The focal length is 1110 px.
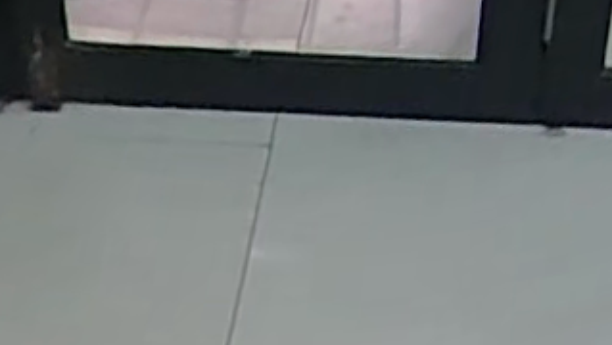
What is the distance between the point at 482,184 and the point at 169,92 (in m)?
0.487

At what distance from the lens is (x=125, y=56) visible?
162.0cm

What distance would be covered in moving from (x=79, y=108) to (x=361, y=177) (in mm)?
447

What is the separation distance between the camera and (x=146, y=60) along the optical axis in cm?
159.8

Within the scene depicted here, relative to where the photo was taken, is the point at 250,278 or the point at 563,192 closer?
the point at 250,278

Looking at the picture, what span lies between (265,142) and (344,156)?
0.429 feet

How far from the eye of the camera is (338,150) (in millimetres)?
1623

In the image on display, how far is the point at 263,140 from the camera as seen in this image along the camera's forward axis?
65.94 inches

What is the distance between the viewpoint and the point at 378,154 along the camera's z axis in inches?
63.92

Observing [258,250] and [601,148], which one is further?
[601,148]

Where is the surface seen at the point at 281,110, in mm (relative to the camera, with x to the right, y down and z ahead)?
(-37, -93, 1658)

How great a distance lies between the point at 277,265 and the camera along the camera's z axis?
1569 millimetres

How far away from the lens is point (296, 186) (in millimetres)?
1555

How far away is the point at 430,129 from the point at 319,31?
454mm

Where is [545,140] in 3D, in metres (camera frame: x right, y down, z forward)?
(0.373, -0.049, 1.713)

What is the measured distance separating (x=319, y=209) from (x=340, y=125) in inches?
5.19

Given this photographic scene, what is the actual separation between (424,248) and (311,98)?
276 mm

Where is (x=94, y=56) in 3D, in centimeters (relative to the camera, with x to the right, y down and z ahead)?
(-29.9, -16.5, 160.7)

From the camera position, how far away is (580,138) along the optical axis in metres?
1.731

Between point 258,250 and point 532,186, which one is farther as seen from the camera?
point 532,186

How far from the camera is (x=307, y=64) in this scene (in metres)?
1.620
